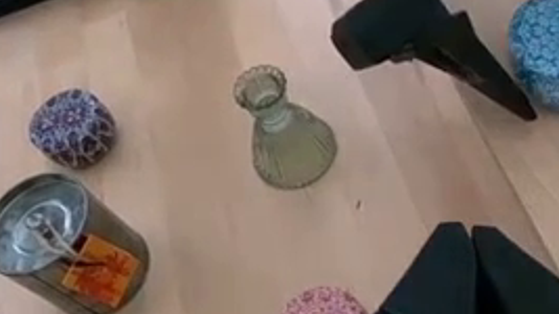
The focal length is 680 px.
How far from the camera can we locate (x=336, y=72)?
59.8 cm

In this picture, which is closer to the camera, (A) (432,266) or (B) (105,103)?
(A) (432,266)

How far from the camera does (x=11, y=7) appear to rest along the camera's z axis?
764mm

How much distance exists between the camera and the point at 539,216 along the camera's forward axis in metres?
0.322

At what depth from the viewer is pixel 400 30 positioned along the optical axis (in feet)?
0.980

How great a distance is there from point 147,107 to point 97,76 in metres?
0.073

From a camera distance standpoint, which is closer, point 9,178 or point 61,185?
point 61,185

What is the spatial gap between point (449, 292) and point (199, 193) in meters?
0.502

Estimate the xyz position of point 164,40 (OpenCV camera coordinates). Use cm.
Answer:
(-10.6, -11.2, 68.2)

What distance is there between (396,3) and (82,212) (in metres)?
0.278

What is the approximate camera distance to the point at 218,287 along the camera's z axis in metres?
0.523

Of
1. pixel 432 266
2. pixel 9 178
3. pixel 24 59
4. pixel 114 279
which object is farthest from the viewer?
pixel 24 59

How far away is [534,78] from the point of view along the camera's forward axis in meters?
0.326

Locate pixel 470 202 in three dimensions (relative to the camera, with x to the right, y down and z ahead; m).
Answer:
(0.143, 0.034, 0.494)

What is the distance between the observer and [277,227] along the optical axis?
535 mm

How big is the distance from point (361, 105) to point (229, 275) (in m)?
0.175

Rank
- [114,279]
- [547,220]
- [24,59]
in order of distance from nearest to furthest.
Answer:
[547,220], [114,279], [24,59]

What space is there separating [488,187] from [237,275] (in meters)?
0.200

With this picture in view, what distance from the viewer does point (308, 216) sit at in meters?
0.532

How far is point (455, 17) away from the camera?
302 millimetres

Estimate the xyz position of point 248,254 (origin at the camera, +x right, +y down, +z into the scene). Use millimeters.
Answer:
(-21, 74, 531)

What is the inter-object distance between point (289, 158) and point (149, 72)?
7.73 inches

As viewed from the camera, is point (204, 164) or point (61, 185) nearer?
point (61, 185)
